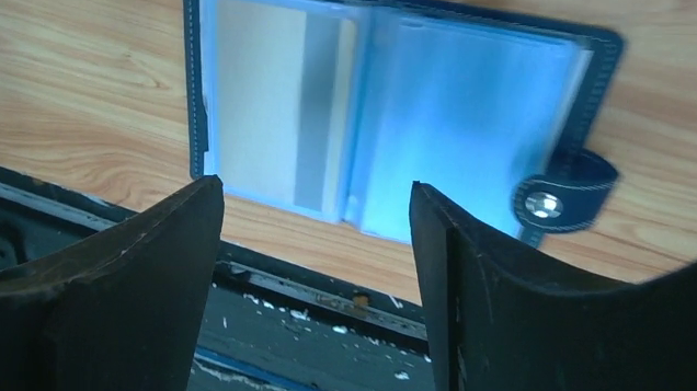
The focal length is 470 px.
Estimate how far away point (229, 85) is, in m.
0.188
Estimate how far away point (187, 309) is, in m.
0.116
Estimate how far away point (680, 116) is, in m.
0.157
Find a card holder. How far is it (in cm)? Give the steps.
Pixel: (367, 90)
Endpoints: (187, 78), (582, 149)
Span in the image = √((582 − 187)² + (149 − 78)²) = 401 px
Actual span ≈ 15.6 cm
Depth = focal length × actual span / span in the image = 470 × 15.6 / 401 = 18.3 cm
